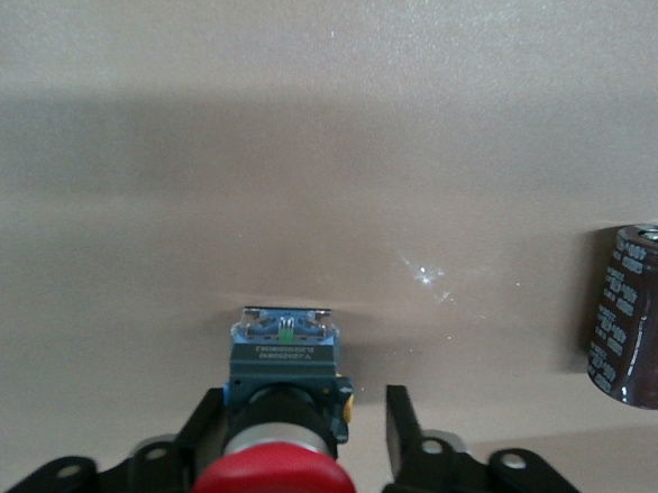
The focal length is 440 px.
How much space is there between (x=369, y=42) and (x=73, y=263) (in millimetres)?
124

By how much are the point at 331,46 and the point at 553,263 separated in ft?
0.36

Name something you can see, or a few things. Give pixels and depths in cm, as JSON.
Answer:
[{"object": "red button", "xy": [274, 477], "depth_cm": 9.1}, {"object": "capacitor", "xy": [642, 312], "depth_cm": 14.4}]

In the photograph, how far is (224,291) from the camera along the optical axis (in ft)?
0.52

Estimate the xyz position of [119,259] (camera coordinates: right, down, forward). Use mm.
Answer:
(-73, 5, 152)

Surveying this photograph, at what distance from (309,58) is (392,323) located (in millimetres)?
98

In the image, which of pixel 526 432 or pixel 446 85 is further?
pixel 526 432

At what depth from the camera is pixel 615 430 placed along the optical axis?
19.1 centimetres

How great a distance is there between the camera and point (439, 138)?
0.14 m

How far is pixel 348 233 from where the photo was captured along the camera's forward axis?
153mm

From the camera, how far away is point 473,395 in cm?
18.0

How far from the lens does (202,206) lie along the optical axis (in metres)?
0.15

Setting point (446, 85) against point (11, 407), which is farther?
point (11, 407)

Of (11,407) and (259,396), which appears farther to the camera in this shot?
(11,407)

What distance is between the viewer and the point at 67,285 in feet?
0.51

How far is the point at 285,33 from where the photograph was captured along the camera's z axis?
0.13 m

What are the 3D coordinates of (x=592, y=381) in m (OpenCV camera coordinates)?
(0.102, 0.052, 0.166)
